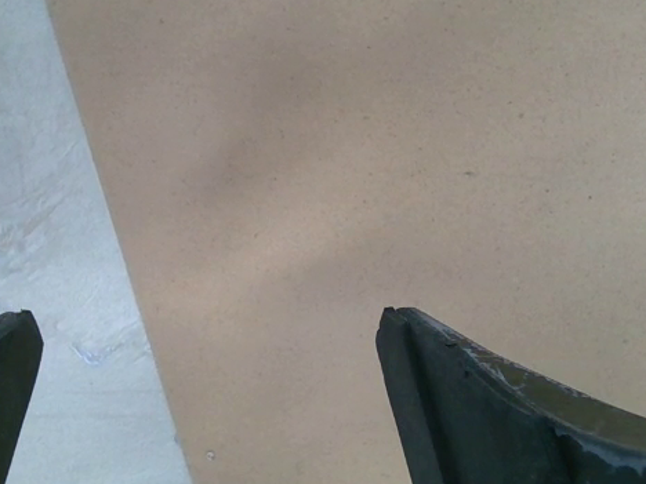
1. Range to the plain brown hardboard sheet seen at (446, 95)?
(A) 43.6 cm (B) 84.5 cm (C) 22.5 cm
(C) 22.5 cm
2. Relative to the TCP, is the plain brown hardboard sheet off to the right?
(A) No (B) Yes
(B) Yes
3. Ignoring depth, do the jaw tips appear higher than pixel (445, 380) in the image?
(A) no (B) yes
(B) yes
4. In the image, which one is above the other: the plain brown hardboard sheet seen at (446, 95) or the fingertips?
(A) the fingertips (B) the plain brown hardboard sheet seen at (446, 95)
(B) the plain brown hardboard sheet seen at (446, 95)
